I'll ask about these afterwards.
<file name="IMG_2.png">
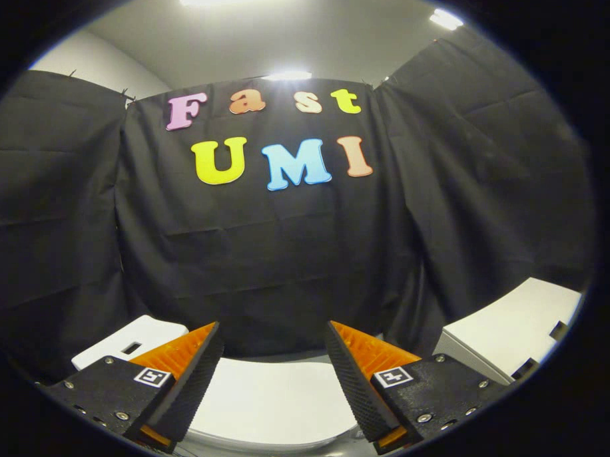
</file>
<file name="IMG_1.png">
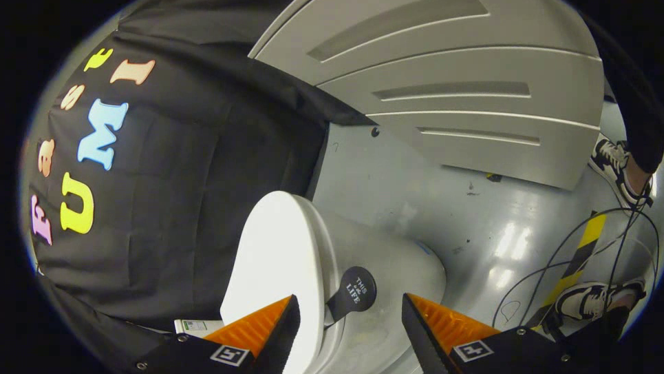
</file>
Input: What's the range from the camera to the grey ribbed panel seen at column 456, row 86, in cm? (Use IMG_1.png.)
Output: 20.2 centimetres
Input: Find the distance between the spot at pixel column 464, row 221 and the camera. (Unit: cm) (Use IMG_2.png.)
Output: 83.2 centimetres
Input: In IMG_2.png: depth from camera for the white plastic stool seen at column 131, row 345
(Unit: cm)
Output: 33.4 centimetres
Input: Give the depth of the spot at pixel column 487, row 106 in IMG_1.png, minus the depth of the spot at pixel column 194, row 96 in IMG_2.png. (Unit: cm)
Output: -91.9 centimetres
